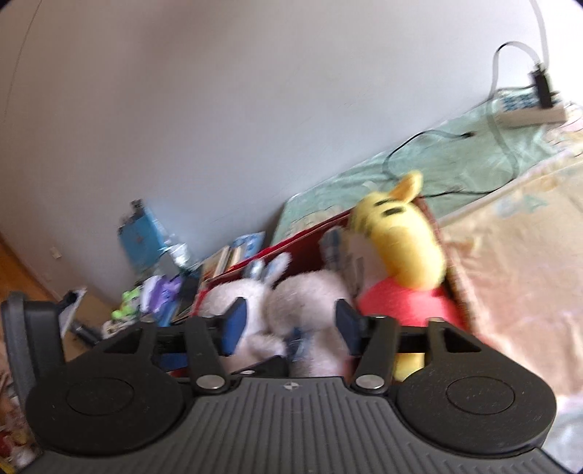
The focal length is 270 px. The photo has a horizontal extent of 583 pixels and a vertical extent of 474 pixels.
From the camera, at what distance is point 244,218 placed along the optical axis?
0.817 m

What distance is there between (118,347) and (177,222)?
877 millimetres

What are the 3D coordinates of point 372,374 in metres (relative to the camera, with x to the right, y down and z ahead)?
(0.020, 0.034, 0.059)

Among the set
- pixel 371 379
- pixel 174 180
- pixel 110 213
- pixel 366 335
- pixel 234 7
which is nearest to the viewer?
pixel 371 379

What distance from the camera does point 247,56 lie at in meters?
0.520

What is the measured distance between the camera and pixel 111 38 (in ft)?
1.569

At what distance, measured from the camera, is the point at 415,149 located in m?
0.533

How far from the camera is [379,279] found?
7.02 inches

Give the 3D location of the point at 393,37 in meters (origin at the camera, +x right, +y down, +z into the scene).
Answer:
(0.217, -0.427, 0.441)

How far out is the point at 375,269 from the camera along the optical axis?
18.1 cm

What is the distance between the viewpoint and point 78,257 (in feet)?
3.862

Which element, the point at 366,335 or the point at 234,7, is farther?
the point at 234,7

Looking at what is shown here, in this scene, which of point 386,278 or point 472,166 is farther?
point 472,166

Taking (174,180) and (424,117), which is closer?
(424,117)

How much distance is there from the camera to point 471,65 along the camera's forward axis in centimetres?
43.0

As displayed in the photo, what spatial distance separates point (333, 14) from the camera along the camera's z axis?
0.432m

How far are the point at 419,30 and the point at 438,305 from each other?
0.586 meters

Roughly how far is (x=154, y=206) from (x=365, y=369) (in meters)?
0.934

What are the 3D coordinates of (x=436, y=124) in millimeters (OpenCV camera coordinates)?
(342, -263, 544)

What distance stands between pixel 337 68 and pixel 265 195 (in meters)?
0.392

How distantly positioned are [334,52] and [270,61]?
14.4 centimetres

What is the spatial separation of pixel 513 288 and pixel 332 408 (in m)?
0.282

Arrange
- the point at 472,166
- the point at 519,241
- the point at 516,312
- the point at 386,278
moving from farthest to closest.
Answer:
the point at 472,166, the point at 519,241, the point at 516,312, the point at 386,278
